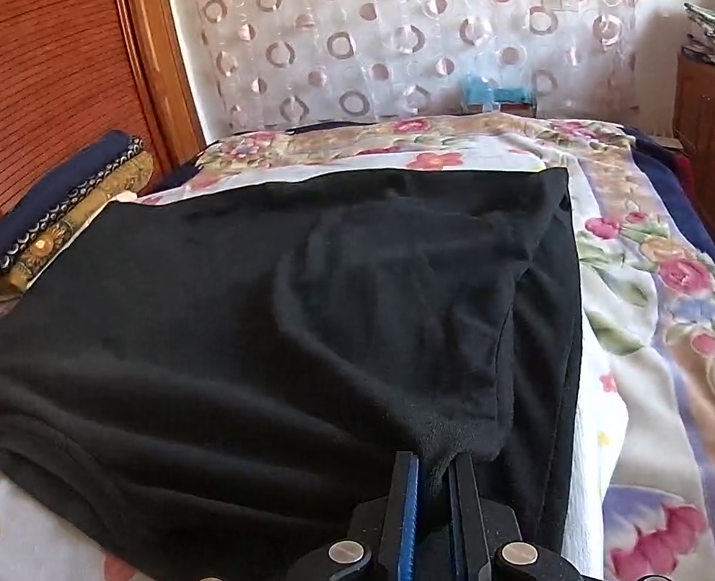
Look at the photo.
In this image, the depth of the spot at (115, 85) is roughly 1.166 metres.
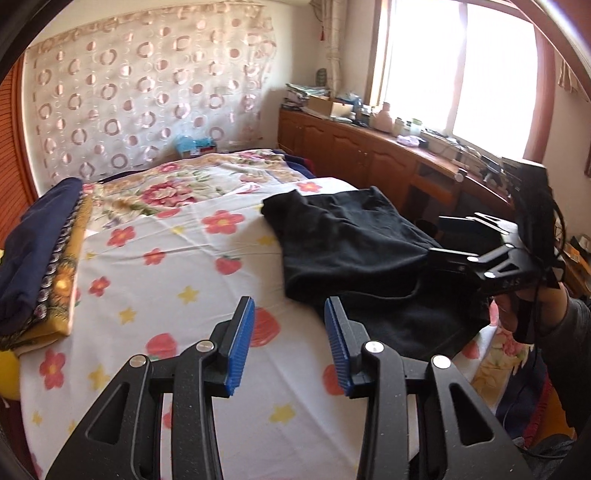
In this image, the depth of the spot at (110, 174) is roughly 1.438 metres.
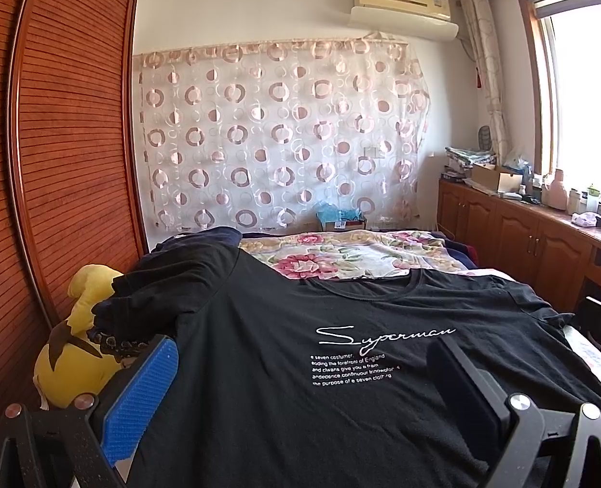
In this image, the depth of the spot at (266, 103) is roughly 1.955 metres.
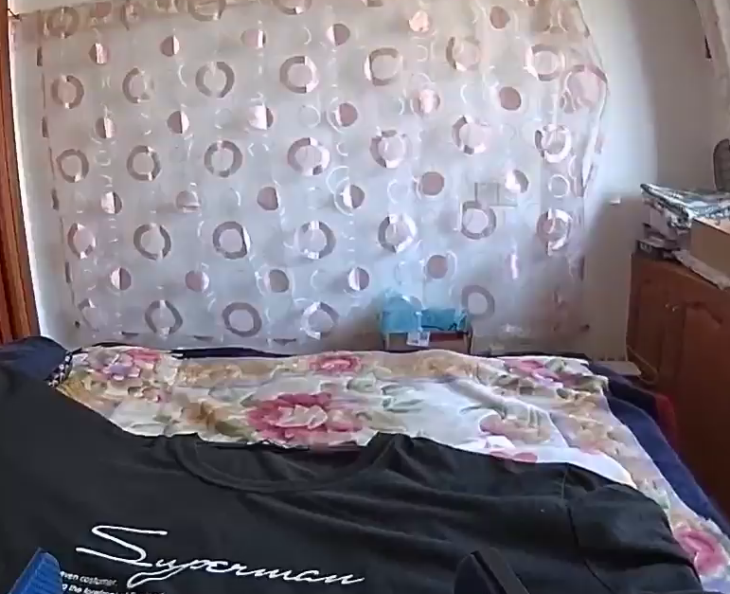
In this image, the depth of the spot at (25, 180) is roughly 2.177 metres.
